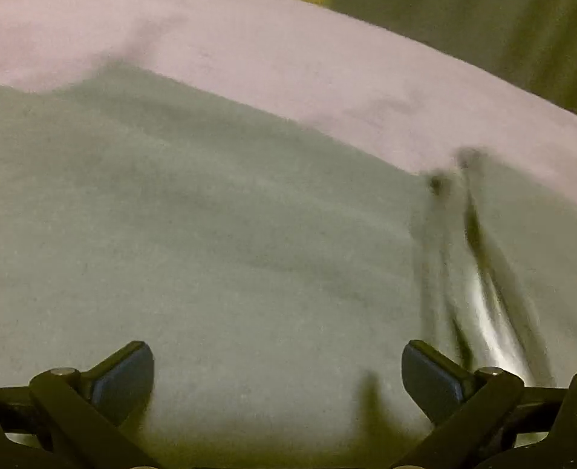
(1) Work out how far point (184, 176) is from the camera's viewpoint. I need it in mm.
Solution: 228 mm
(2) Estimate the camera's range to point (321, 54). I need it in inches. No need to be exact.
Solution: 15 in
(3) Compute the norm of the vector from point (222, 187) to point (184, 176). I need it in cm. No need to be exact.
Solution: 2 cm
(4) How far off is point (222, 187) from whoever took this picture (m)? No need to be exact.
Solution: 0.23 m
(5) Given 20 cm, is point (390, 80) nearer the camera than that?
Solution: no
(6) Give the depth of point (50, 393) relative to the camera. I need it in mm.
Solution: 82 mm
